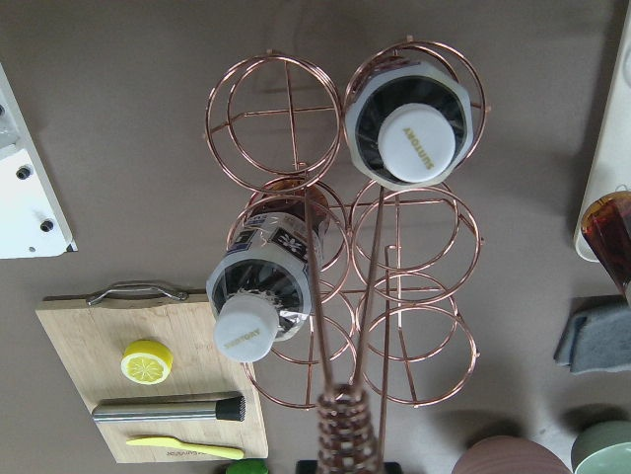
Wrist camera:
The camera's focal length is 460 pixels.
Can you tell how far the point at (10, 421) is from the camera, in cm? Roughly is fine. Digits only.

65

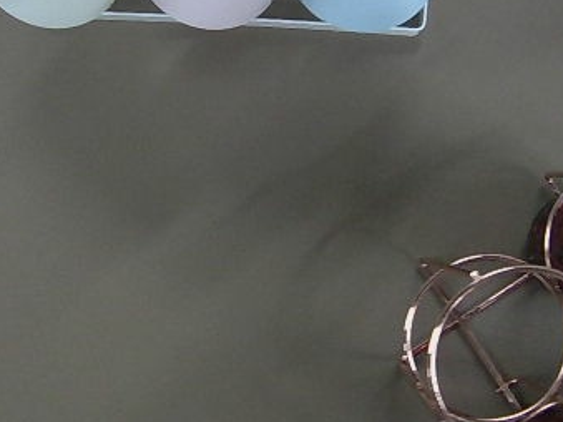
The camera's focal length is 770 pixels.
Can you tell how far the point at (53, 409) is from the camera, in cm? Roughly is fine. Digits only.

44

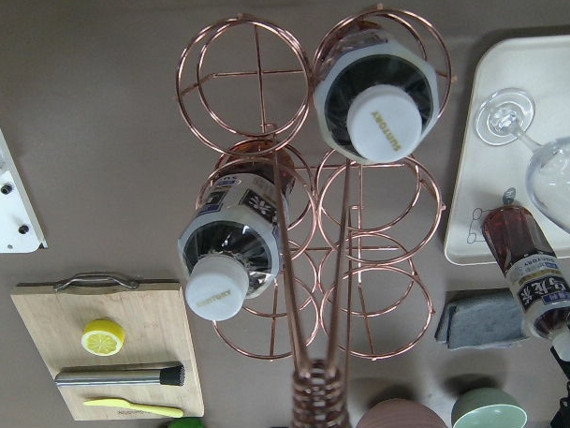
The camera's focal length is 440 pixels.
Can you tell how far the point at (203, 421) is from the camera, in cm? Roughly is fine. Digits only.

82

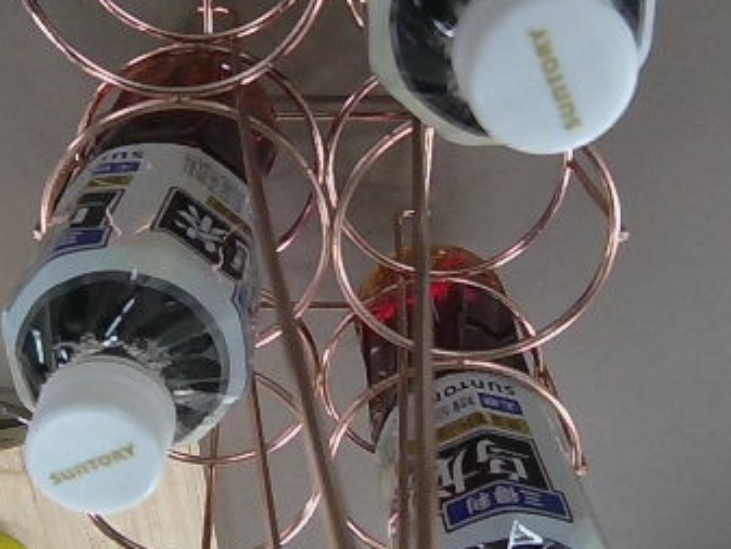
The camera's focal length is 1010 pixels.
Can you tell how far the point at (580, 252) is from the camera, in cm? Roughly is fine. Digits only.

45

